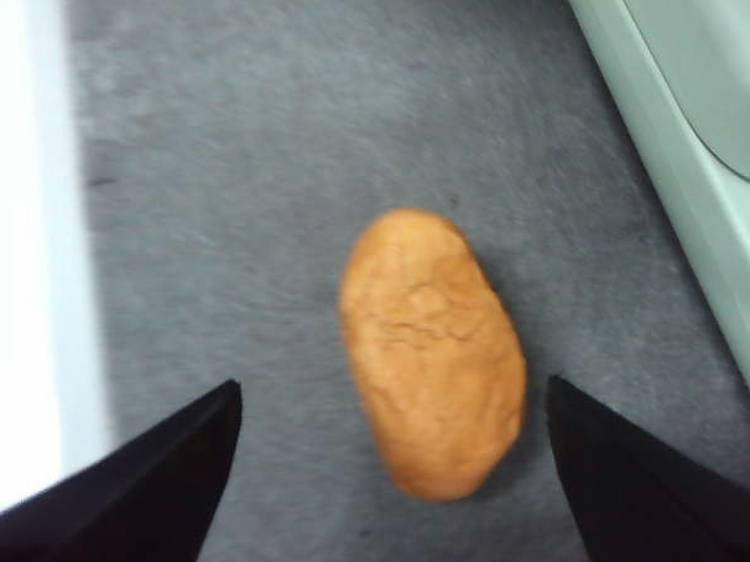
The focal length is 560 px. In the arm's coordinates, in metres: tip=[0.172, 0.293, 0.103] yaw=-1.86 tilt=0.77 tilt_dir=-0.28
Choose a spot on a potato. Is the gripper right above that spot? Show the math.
Potato: pixel (433, 349)
Going straight down, the gripper lands at: (397, 418)
Offset right in the image ≈ 0.010 m
Offset up in the image ≈ 0.019 m
Image right, in the arm's axes = (cos(yaw), sin(yaw)) = (cos(-1.86), sin(-1.86)) = (-0.285, -0.958)
Image up, in the arm's axes = (-sin(yaw), cos(yaw)) = (0.958, -0.285)
Move = offset right × image right + offset up × image up = 0.010 × (-0.285, -0.958) + 0.019 × (0.958, -0.285) = (0.015, -0.015) m
Target = tip + move = (0.172, 0.293) + (0.015, -0.015) = (0.187, 0.278) m
Distance to move = √(0.015² + (-0.015)²) = 0.021 m
Lined up (within 0.02 m)? 0.021 ≥ 0.02, so no
